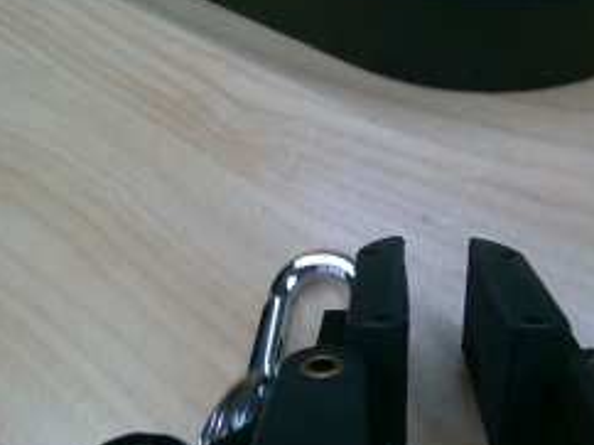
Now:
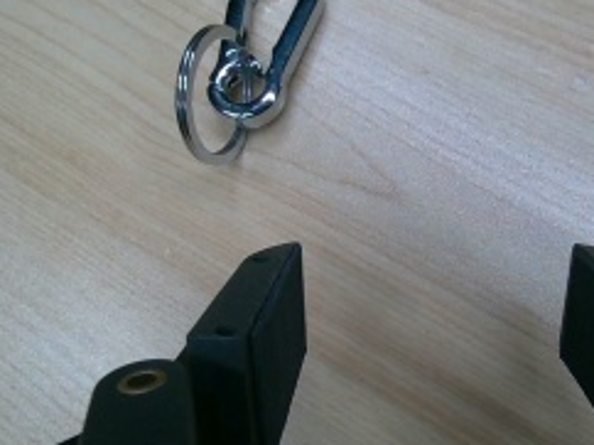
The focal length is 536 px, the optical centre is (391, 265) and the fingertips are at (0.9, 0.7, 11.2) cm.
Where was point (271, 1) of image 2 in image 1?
[314, 298]
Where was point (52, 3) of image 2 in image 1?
[65, 281]
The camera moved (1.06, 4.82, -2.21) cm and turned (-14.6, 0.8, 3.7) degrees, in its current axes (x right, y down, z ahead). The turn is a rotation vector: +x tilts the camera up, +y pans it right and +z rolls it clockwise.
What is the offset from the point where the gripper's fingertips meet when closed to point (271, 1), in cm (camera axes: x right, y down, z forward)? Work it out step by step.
Same point in image 1: (314, 298)
Lens distortion: small
With the camera's turn undone = (314, 298) rotated by (14.6, -0.8, -3.7) degrees = (303, 165)
Shift in y = 165 - 1 = 164 px
Pixels from centre = 165 - 265 = -100 px
Depth = (focal length * move down - pixels from centre * move ahead) / shift = (536 * 4.82 - (-100) * (-2.21)) / 164 = (2583.52 - 221) / 164 = 2362.52 / 164 = 14.4 cm
Right of the camera = (x - centre x) * depth / focal length = (271 - 391) * 14.4 / 536 = -3.2 cm
Down from the camera = (y - centre y) * depth / focal length = (1 - 265) * 14.4 / 536 = -7.1 cm
Offset = (right, down, depth) - fingertips = (-3.2, -7.1, 14.4) - (0.9, 0.7, 11.2) = (-4.1, -7.8, 3.2) cm
If I closed now, would that point be between the fingertips? no
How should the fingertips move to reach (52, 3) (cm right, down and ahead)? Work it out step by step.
Same point in image 1: (65, 281)
Lens distortion: small
With the camera's turn undone = (65, 281) rotated by (14.6, -0.8, -3.7) degrees = (45, 164)
Shift in y = 164 - 3 = 161 px
Pixels from centre = 164 - 265 = -101 px
Depth = (focal length * move down - pixels from centre * move ahead) / shift = (536 * 4.82 - (-101) * (-2.21)) / 161 = (2583.52 - 223.21) / 161 = 2360.31 / 161 = 14.7 cm
Right of the camera ≈ -9.4 cm
Down from the camera ≈ -7.3 cm
Offset = (right, down, depth) - fingertips = (-9.4, -7.3, 14.7) - (0.9, 0.7, 11.2) = (-10.3, -8.0, 3.5) cm
If I closed now, would that point be between the fingertips? no
